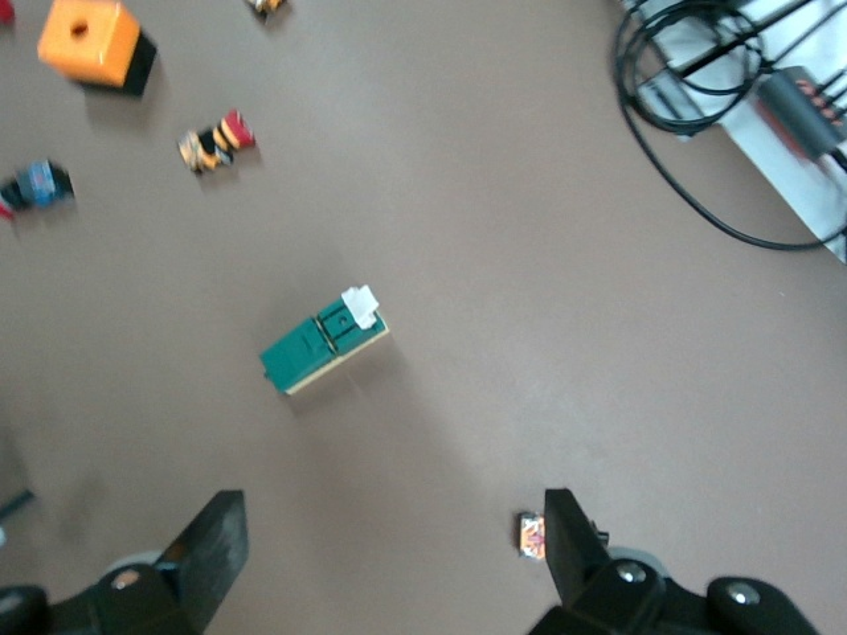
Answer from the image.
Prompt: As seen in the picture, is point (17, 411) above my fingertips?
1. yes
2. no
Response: 1. yes

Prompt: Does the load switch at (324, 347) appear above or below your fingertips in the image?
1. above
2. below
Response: 1. above

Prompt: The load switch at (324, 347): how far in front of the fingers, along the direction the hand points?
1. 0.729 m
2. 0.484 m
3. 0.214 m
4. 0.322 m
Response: 4. 0.322 m

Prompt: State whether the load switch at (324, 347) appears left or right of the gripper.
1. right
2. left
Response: 2. left

